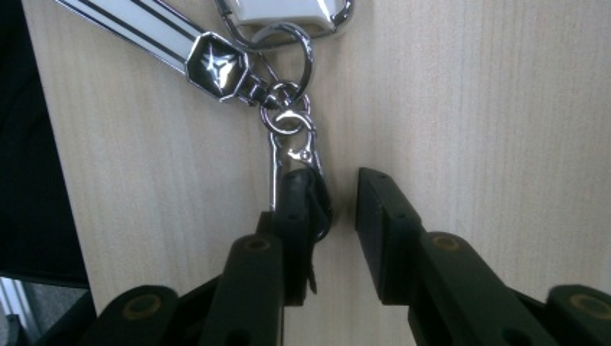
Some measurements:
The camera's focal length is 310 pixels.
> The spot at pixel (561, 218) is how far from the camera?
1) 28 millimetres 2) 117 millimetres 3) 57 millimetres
2) 117 millimetres
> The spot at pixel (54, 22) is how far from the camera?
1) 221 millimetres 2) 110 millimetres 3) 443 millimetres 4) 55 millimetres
2) 110 millimetres
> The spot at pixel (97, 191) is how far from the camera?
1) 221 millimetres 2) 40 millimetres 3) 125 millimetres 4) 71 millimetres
3) 125 millimetres
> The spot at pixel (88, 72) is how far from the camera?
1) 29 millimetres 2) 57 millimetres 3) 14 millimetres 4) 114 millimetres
4) 114 millimetres
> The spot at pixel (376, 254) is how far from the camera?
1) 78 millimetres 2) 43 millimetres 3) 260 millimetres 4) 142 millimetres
1) 78 millimetres
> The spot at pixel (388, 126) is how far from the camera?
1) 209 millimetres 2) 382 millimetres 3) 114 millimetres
3) 114 millimetres
